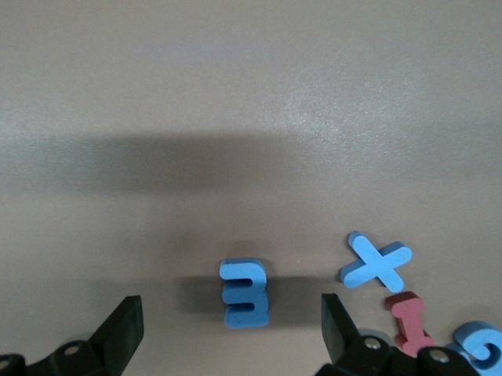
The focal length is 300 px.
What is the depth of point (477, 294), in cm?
16.3
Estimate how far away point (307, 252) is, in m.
0.161
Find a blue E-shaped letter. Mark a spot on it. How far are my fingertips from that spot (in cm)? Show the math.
Where the fingertips would meet: at (232, 299), depth ≈ 16.4 cm
Blue E-shaped letter: at (245, 292), depth ≈ 15.7 cm
Ahead = object depth - fingertip depth = 15.7 - 16.4 = -0.7 cm
Right of the fingertips ≈ 0.7 cm
Down from the fingertips ≈ -0.6 cm
Distance = sqrt(ahead^2 + right^2 + down^2) = sqrt((-0.7)^2 + 0.7^2 + (-0.6)^2) = 1.2 cm
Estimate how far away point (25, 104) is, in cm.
15.2
